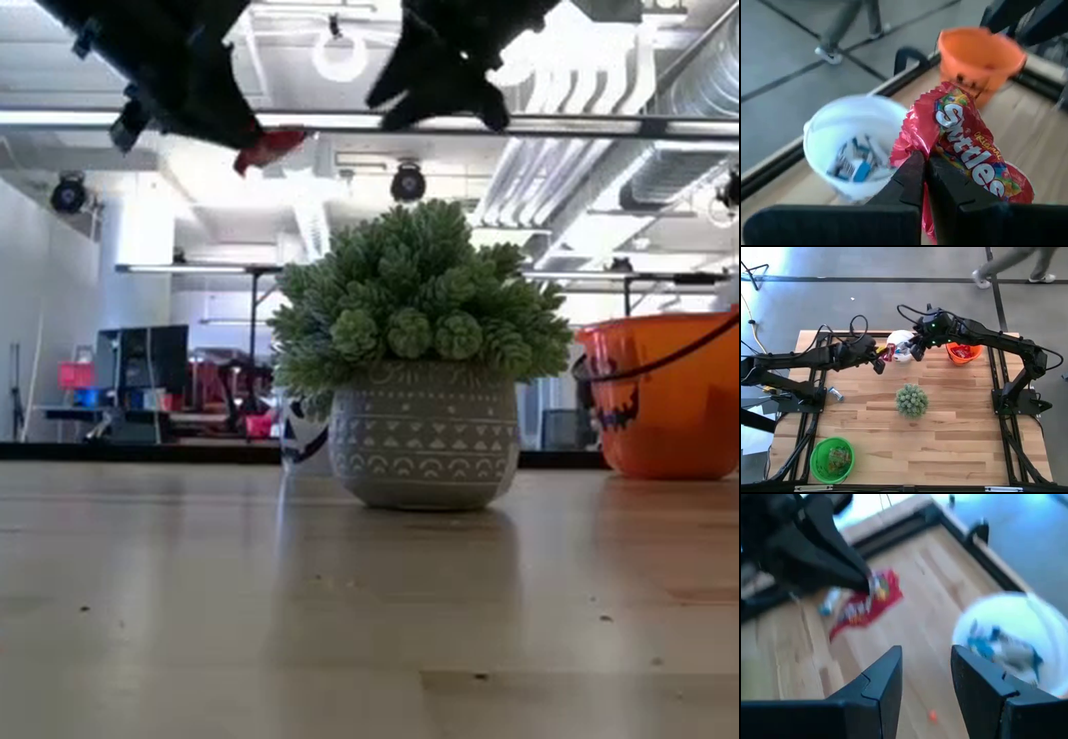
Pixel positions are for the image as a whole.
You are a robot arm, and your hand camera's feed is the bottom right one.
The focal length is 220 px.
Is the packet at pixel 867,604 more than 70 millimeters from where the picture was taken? Yes
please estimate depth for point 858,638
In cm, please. Around 46.4 centimeters.
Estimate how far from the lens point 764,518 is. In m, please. Maybe 0.160 meters.
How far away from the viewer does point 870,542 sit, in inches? Close to 23.5 inches.
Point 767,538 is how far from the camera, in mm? Approximately 155 millimeters.
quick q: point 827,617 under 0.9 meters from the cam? Yes
